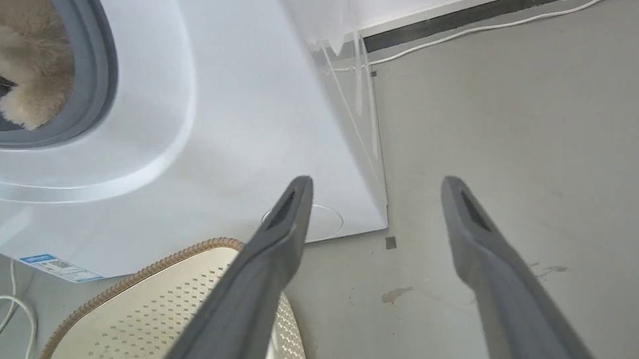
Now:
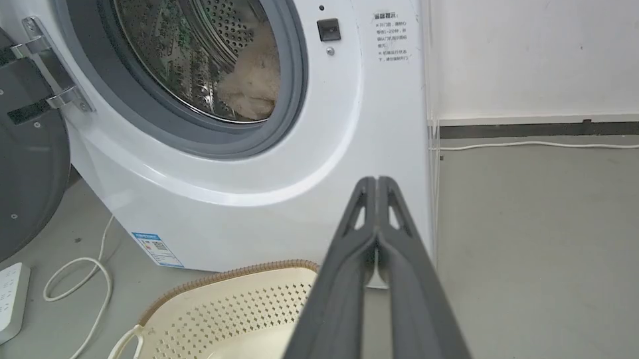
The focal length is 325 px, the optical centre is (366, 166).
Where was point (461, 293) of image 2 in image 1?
[421, 219]
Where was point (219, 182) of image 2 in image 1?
[73, 173]
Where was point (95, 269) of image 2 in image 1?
[13, 305]
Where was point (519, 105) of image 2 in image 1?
out of view
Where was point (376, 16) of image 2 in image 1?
out of view
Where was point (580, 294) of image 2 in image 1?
[547, 185]
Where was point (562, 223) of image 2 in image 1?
[515, 112]
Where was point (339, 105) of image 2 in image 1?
[157, 15]
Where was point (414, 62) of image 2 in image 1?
out of view
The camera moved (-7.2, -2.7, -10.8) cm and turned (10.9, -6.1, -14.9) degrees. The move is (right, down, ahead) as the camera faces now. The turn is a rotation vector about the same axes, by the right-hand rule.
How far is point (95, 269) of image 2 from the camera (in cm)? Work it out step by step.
Match in image 1: (13, 305)
Lens distortion: too large to triangulate
Depth ≈ 78.1 cm
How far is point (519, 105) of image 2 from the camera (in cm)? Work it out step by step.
Match in image 1: out of view, so can't triangulate
Depth ≈ 87.7 cm
